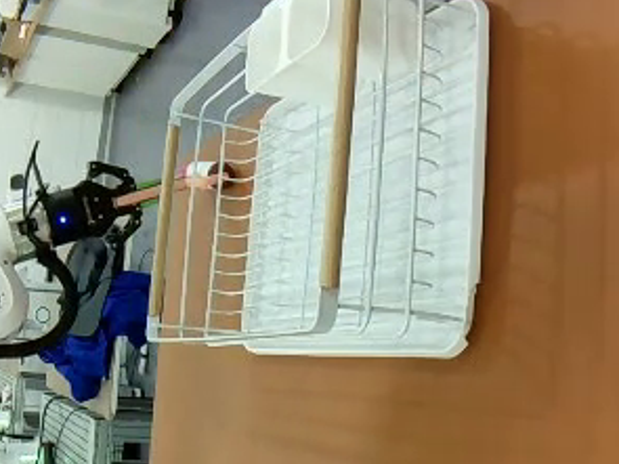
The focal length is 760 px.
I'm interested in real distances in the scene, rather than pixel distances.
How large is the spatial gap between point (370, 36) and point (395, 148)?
113mm

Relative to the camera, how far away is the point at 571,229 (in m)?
0.527

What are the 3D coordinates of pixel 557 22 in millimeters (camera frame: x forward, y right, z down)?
(574, 196, -172)

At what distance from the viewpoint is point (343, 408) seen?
0.751 meters

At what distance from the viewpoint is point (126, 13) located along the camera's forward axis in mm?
4280

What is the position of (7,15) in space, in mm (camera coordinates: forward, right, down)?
(4185, -1774, -1335)

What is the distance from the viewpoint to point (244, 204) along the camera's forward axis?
1.070 m

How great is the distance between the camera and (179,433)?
1.164 metres

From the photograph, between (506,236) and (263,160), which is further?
(263,160)

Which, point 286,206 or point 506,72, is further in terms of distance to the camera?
point 286,206

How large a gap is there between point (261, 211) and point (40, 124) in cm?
406.7

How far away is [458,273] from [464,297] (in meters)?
0.025

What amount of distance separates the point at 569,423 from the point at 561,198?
0.537 ft

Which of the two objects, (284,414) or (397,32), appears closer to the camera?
(397,32)

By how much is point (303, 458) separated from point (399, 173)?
0.325 metres

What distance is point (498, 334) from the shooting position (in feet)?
1.880

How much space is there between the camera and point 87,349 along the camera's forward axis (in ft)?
7.667

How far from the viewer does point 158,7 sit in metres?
4.298

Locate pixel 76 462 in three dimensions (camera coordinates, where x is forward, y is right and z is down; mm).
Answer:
(2462, -813, 787)

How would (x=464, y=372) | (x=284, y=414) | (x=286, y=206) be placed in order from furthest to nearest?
(x=286, y=206), (x=284, y=414), (x=464, y=372)

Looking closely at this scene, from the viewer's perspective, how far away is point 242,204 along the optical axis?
1.070 m

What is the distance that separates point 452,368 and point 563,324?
128 mm

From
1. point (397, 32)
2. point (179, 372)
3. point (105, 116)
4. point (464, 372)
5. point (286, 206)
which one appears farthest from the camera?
point (105, 116)
